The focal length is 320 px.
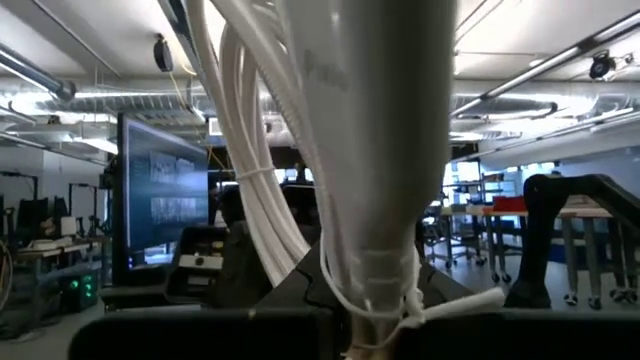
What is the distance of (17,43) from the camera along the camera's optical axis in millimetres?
3246

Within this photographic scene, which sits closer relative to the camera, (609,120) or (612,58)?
(612,58)

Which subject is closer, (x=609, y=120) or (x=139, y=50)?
(x=139, y=50)

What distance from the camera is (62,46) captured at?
129.45 inches

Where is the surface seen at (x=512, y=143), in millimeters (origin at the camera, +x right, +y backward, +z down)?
(2670, -4525, -563)

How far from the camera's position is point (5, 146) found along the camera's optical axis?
387.5 cm

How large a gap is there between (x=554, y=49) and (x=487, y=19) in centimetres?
104.4

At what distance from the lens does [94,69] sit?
363.4cm

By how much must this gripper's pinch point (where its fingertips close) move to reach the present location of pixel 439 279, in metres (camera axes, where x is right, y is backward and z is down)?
(0.015, 0.040, 0.002)

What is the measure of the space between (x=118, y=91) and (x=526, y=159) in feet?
17.263

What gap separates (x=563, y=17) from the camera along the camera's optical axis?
301.0 cm

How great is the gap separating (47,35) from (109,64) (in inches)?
21.78

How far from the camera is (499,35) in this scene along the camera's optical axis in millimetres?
3224

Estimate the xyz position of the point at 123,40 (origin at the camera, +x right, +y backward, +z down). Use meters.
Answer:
(-2.015, -3.245, -1.448)

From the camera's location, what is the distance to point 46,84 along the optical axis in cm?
337.7

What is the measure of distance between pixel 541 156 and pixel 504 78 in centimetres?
130.0

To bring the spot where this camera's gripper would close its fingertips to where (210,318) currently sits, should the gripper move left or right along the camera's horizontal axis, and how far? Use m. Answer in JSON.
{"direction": "left", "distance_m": 0.022}

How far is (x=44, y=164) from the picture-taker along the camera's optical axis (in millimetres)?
4008

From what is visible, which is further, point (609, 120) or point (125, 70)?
point (609, 120)

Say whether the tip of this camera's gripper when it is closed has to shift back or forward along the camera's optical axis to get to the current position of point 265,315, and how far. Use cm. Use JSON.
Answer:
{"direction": "back", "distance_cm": 7.4}

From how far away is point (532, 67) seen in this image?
144.83 inches

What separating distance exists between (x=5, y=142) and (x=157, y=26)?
2.589 m

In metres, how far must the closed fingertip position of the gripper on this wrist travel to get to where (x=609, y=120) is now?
5.742

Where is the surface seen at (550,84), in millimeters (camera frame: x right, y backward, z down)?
(2895, -4073, -1258)

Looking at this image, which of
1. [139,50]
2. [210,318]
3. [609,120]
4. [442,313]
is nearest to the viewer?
[210,318]

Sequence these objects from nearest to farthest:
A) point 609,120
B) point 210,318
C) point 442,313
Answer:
point 210,318 < point 442,313 < point 609,120

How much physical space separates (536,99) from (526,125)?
572mm
